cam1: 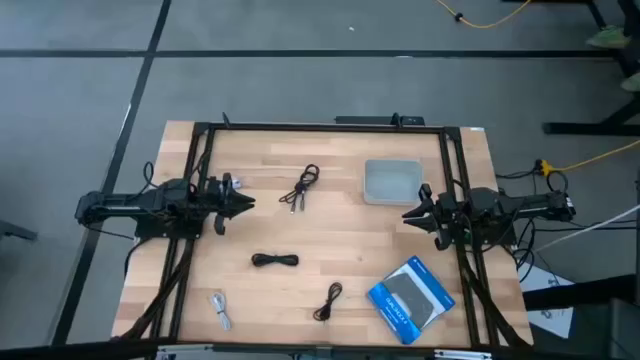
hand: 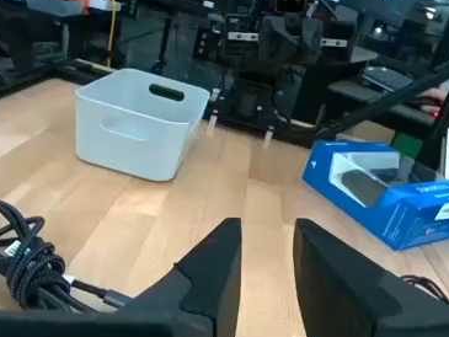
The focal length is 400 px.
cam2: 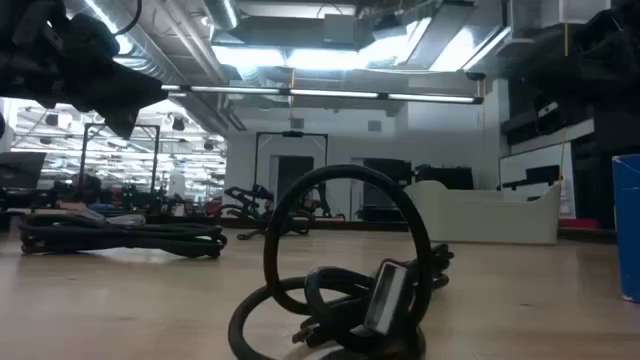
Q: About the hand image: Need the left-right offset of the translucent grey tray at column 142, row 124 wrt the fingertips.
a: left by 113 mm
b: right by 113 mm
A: a
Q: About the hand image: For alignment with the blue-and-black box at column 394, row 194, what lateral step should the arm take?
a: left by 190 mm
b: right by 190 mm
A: b
